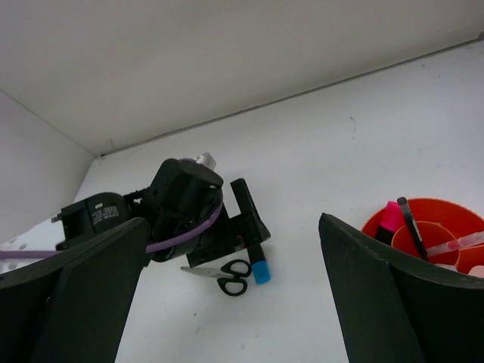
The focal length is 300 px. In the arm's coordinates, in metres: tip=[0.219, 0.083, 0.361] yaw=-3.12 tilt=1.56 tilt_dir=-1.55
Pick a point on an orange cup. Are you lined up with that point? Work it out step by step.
Orange cup: at (434, 234)
Going straight down, the gripper lands at: (358, 347)
Error right in the picture: about 0.121 m
Error up in the picture: about 0.080 m
Picture right, in the arm's axes = (cos(yaw), sin(yaw)) = (cos(-3.12), sin(-3.12)) = (-1.000, -0.022)
Picture up, in the arm's axes = (-sin(yaw), cos(yaw)) = (0.022, -1.000)
Move = error right * picture right + error up * picture up = 0.121 * (-1.000, -0.022) + 0.080 * (0.022, -1.000) = (-0.119, -0.083) m
Goal = tip + move = (0.219, 0.083) + (-0.119, -0.083) = (0.100, 0.000) m
Distance to move = sqrt((-0.119)^2 + (-0.083)^2) = 0.145 m
Lined up (within 0.02 m)? 0.145 >= 0.02, so no
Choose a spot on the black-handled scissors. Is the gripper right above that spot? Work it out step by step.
Black-handled scissors: at (232, 276)
Going straight down, the gripper lands at: (358, 347)
Error right in the picture: about -0.184 m
Error up in the picture: about 0.128 m
Picture right, in the arm's axes = (cos(yaw), sin(yaw)) = (cos(-3.12), sin(-3.12)) = (-1.000, -0.022)
Picture up, in the arm's axes = (-sin(yaw), cos(yaw)) = (0.022, -1.000)
Move = error right * picture right + error up * picture up = -0.184 * (-1.000, -0.022) + 0.128 * (0.022, -1.000) = (0.187, -0.124) m
Goal = tip + move = (0.219, 0.083) + (0.187, -0.124) = (0.406, -0.041) m
Distance to move = sqrt(0.187^2 + (-0.124)^2) = 0.224 m
Lined up (within 0.02 m)? 0.224 >= 0.02, so no
